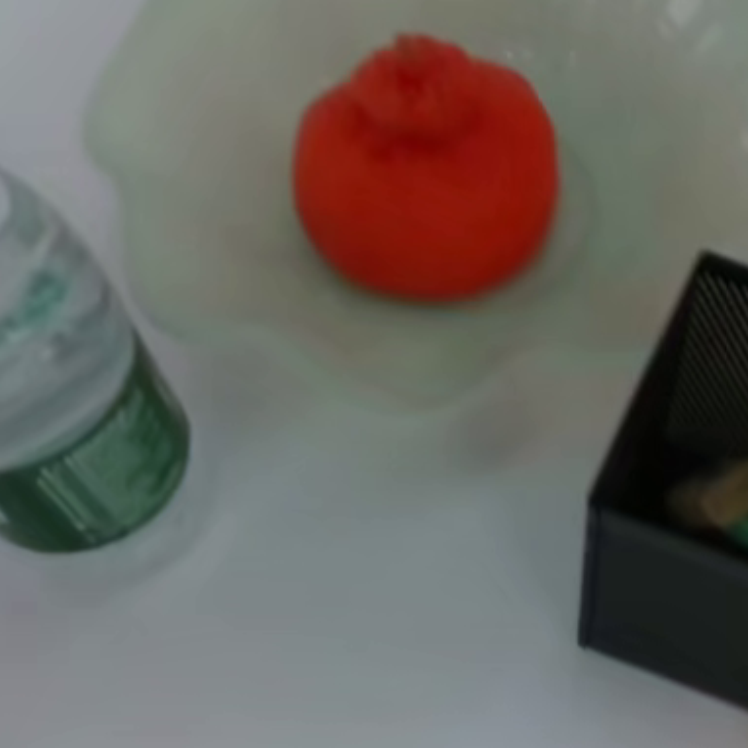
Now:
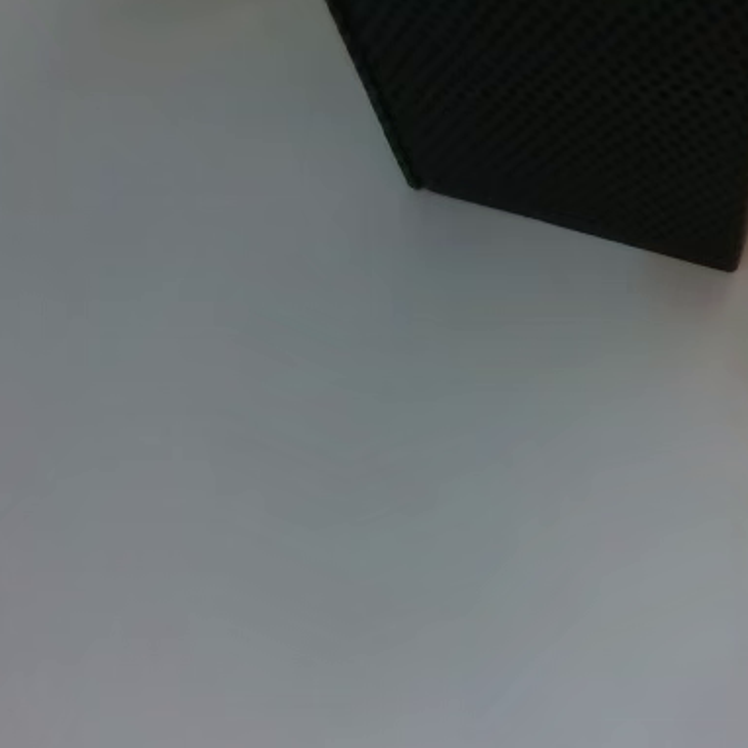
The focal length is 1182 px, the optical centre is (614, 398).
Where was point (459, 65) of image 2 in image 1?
[658, 616]
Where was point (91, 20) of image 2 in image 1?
[355, 497]
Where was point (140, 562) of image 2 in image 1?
out of view
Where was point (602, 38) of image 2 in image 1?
out of view
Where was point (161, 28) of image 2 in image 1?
[405, 508]
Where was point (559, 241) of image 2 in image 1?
[683, 701]
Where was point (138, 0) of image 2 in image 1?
[390, 486]
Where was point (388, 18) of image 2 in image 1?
[622, 591]
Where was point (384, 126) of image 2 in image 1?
[582, 623]
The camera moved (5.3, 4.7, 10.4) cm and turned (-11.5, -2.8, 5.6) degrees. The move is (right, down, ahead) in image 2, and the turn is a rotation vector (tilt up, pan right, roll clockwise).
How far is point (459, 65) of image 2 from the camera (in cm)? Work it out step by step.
In image 1: (658, 616)
Lens distortion: small
With the camera's turn undone = (658, 616) rotated by (11.5, 2.8, -5.6) degrees = (724, 369)
Disparity in y = 369 - 65 = 304 px
Pixels from centre = 369 - 398 = -29 px
Depth = (focal length * move down - pixels from centre * move ahead) / disparity = (1182 * 4.7 - (-29) * 10.4) / 304 = (5555.4 - (-301.6)) / 304 = 5857 / 304 = 19.3 cm
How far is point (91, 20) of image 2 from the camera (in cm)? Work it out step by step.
In image 1: (355, 497)
Lens distortion: small
With the camera's turn undone = (355, 497) rotated by (11.5, 2.8, -5.6) degrees = (414, 281)
Disparity in x = 414 - 91 = 323 px
Pixels from centre = 414 - 614 = -200 px
Depth = (focal length * move right - pixels from centre * move ahead) / disparity = (1182 * 5.3 - (-200) * 10.4) / 323 = (6264.6 - (-2080)) / 323 = 8344.6 / 323 = 25.8 cm
